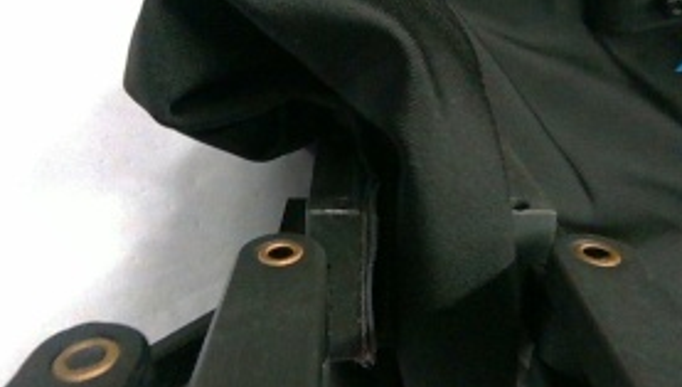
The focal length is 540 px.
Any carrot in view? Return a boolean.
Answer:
false
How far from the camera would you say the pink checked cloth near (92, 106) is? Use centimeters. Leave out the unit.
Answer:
can't see any pink checked cloth
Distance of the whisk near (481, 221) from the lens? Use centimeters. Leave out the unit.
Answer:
no whisk in view
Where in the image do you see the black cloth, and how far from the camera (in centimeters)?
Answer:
(476, 104), 7.7 centimetres
